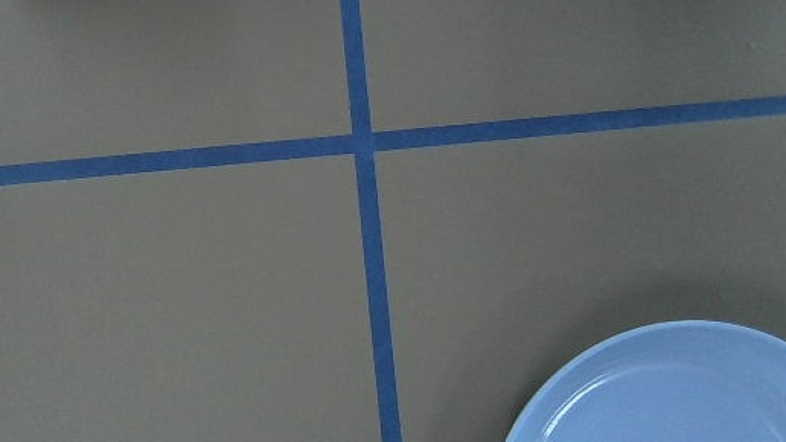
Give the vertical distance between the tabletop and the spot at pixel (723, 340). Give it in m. 0.024 metres
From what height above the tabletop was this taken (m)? 0.359 metres
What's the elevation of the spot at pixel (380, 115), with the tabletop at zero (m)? 0.000 metres
